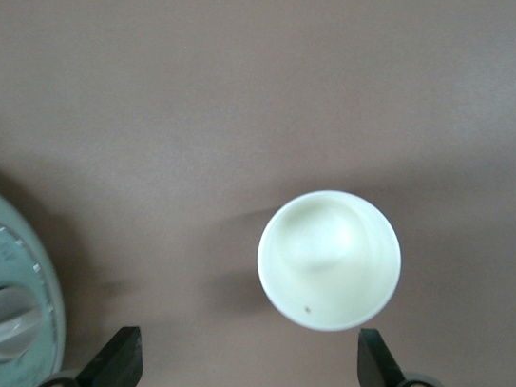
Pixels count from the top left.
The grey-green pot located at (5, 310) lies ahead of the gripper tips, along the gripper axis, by 0.04 metres.
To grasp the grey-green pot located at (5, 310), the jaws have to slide left.
